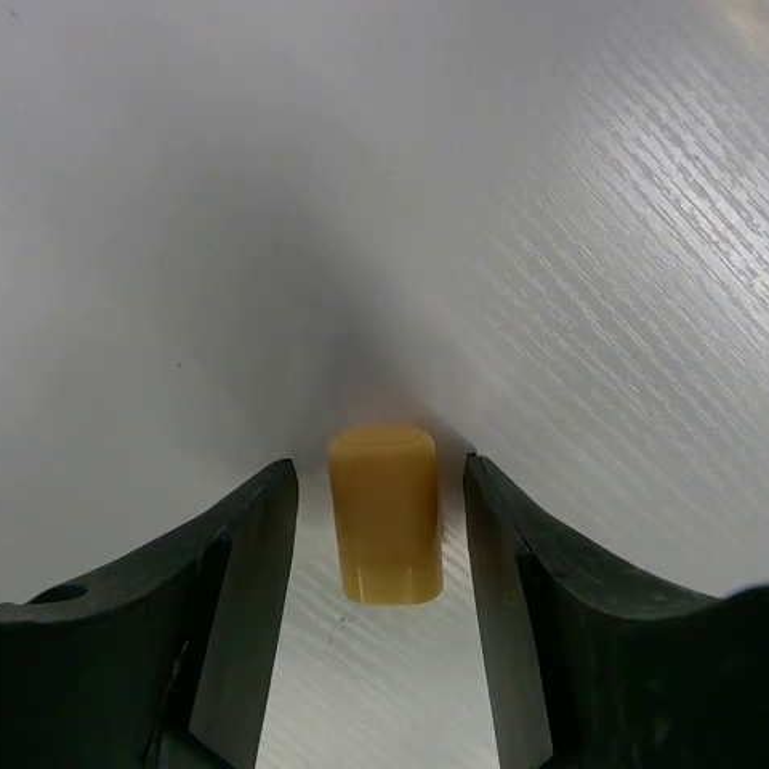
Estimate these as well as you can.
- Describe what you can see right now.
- A small yellow-orange piece, shaped like a short block or cap, is on a shiny grey surface between two dark gripper fingers.
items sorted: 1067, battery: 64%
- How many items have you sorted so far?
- I have sorted 1067 items so far.
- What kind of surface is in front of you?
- A smooth, pale grey surface
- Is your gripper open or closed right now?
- Open
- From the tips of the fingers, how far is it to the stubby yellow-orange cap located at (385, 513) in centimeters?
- 1.7 centimetres.
